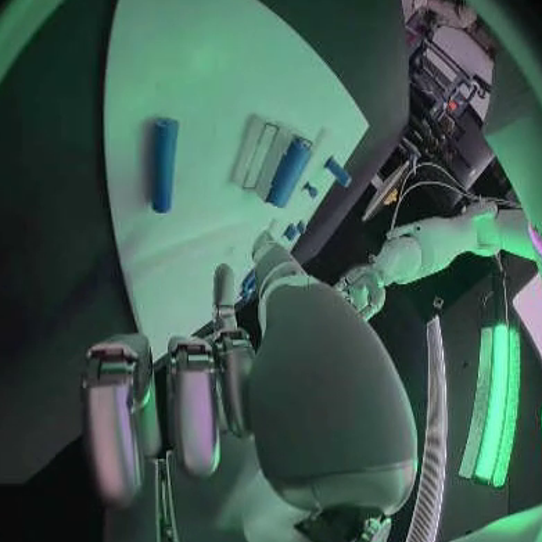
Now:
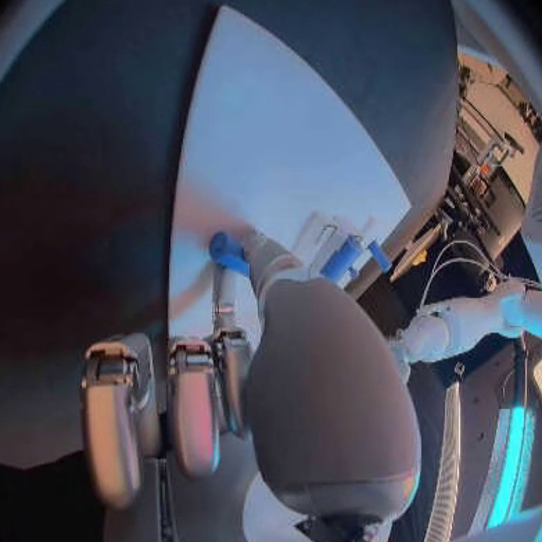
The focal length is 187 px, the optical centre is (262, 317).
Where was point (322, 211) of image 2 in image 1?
[261, 112]
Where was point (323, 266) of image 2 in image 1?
[274, 175]
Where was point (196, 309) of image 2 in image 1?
[143, 232]
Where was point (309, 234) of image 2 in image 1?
[251, 139]
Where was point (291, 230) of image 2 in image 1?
[231, 135]
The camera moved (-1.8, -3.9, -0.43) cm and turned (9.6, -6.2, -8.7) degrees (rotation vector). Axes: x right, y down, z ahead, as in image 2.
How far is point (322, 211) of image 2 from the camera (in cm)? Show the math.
In image 1: (261, 112)
Lens distortion: too large to triangulate
Depth ≈ 14.4 cm
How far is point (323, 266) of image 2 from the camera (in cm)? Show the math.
In image 1: (274, 175)
Lens distortion: too large to triangulate
Depth ≈ 18.8 cm
